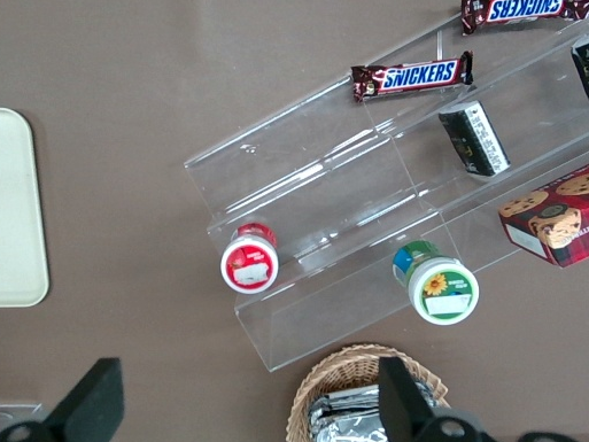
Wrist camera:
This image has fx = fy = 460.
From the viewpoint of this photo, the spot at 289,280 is fifty-four centimetres away.
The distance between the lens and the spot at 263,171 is fifty-six centimetres.
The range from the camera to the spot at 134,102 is fifty-five centimetres.
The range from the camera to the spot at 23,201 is fifty-seven centimetres.
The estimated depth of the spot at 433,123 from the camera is fifty-five centimetres.
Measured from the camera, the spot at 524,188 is fifty-four centimetres away.
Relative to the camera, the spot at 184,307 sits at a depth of sixty centimetres.
